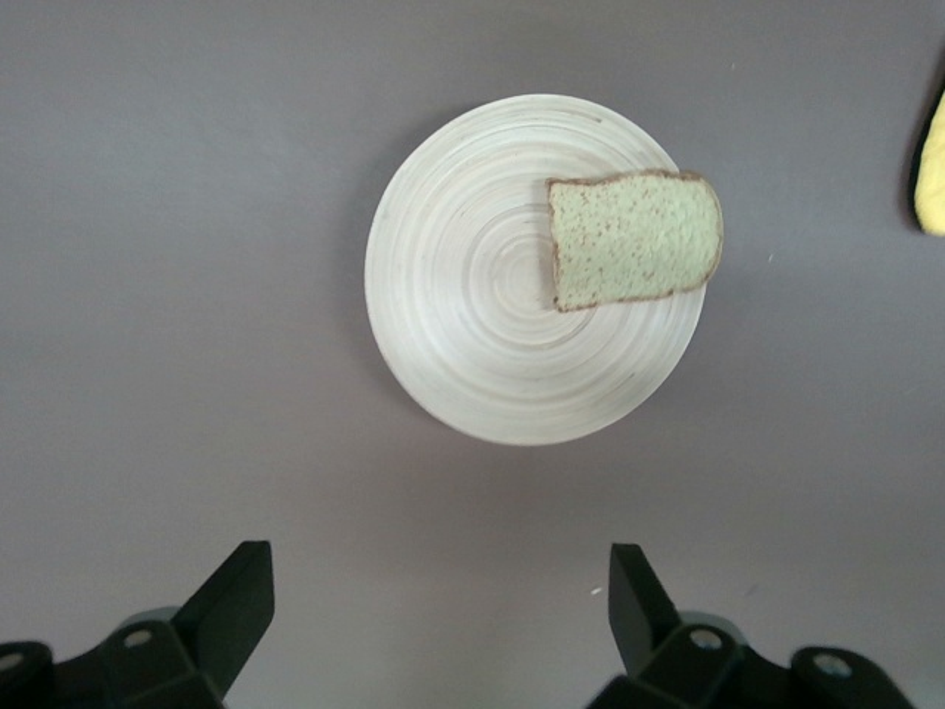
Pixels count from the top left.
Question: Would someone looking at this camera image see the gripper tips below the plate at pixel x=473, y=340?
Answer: Yes.

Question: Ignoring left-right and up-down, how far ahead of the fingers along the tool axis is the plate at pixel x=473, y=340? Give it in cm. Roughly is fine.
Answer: Roughly 37 centimeters ahead of the tips.

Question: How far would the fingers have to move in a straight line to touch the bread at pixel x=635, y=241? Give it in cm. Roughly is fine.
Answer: The fingertips are 40 centimeters from the bread at pixel x=635, y=241.

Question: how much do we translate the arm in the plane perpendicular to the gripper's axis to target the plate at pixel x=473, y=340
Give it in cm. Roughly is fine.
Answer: 1 centimeter right and 5 centimeters up, then it's aligned.

